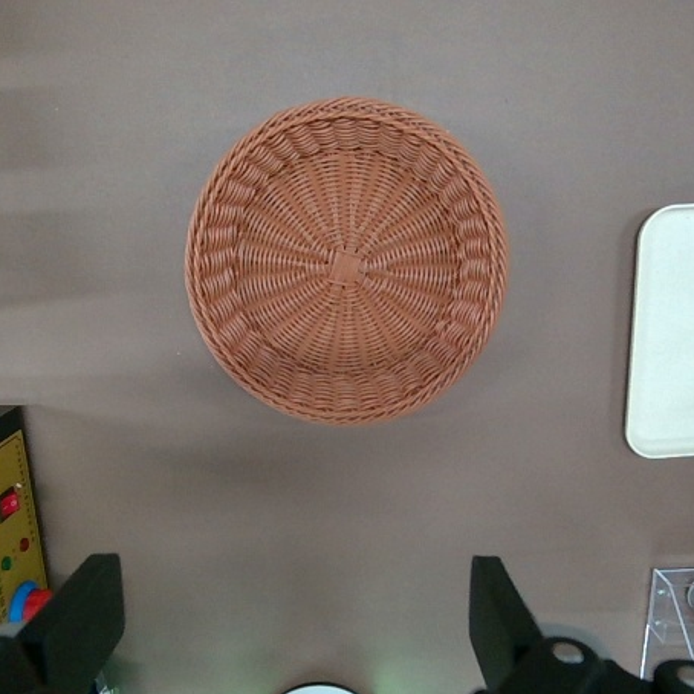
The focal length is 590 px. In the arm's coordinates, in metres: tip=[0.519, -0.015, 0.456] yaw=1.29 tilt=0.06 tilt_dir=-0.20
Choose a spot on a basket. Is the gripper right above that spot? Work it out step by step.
Basket: at (347, 256)
Spot straight below the gripper: (328, 329)
Offset right in the image ~ 0.021 m
Offset up in the image ~ 0.073 m
Image right, in the arm's axes = (cos(yaw), sin(yaw)) = (cos(1.29), sin(1.29)) = (0.277, 0.961)
Image up, in the arm's axes = (-sin(yaw), cos(yaw)) = (-0.961, 0.277)
Move = offset right * image right + offset up * image up = 0.021 * (0.277, 0.961) + 0.073 * (-0.961, 0.277) = (-0.064, 0.040) m
New position = tip + move = (0.519, -0.015) + (-0.064, 0.040) = (0.455, 0.025) m
Length of the move = sqrt((-0.064)**2 + 0.040**2) = 0.075 m
Lined up (within 0.02 m)? 0.075 >= 0.02, so no
